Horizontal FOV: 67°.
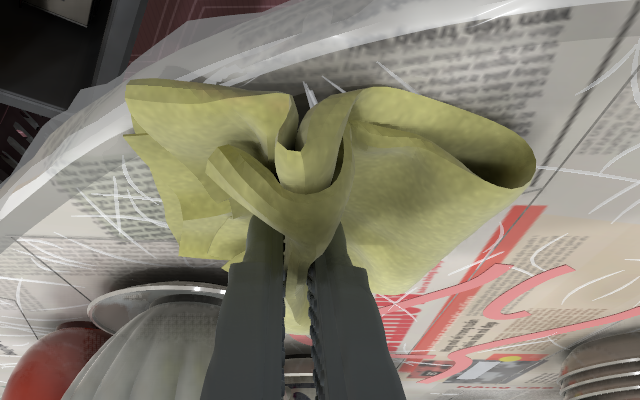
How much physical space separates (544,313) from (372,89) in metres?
0.203

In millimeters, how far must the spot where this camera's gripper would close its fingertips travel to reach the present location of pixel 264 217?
54

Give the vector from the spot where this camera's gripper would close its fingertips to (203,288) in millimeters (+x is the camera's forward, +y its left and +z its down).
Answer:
(30, 39, 24)

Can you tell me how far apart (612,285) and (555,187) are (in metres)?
0.105

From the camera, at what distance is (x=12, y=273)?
0.215 m

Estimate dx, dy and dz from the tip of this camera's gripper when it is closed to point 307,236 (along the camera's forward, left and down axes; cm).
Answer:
(-5.4, -0.6, -0.3)

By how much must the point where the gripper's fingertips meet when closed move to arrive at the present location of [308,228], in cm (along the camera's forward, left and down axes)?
(-5.6, -0.6, -0.5)

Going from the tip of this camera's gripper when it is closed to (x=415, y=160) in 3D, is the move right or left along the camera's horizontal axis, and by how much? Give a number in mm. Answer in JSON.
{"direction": "right", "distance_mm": 35}

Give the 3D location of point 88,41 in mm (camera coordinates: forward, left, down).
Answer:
(344, 166, -113)

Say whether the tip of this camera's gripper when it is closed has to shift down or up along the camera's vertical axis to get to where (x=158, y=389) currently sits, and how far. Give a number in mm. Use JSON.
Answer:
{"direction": "down", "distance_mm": 57}

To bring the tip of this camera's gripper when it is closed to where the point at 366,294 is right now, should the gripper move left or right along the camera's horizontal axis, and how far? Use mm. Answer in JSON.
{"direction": "right", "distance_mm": 20}

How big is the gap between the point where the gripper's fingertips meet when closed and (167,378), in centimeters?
7.3

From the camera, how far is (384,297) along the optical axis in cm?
24.0

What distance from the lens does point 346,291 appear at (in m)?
0.118

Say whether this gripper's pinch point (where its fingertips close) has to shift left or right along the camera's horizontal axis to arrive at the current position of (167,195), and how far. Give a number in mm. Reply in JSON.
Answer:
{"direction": "left", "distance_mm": 42}

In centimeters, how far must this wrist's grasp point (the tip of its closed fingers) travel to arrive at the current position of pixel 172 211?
4.3

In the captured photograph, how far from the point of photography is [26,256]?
20.0 cm

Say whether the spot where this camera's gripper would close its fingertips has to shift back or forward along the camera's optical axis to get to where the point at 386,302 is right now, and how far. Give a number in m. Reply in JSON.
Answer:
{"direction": "forward", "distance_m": 0.080}

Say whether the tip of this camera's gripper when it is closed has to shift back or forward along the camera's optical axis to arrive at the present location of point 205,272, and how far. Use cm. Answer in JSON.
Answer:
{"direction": "forward", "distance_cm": 4.7}

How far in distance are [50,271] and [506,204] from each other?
0.192m
